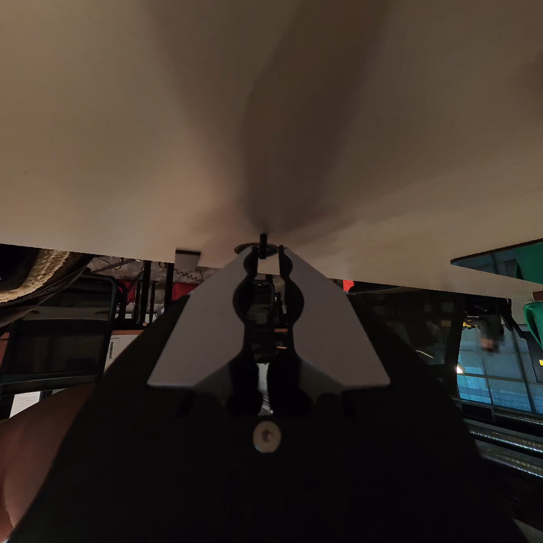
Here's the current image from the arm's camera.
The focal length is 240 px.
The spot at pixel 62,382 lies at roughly 134.6 centimeters from the camera.
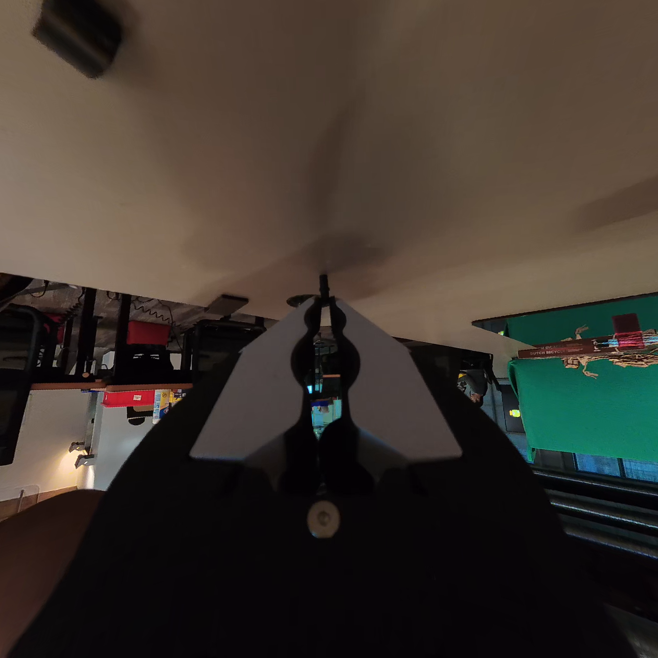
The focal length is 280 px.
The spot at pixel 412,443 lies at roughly 6.7 centimeters from the camera.
